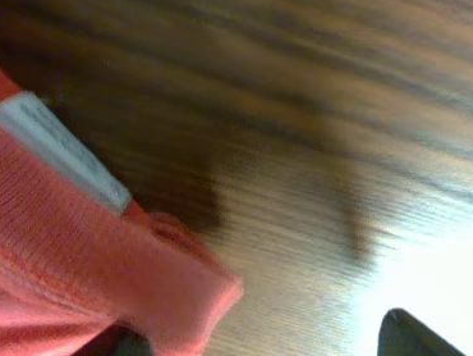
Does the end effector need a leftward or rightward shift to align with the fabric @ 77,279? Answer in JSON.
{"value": "left"}
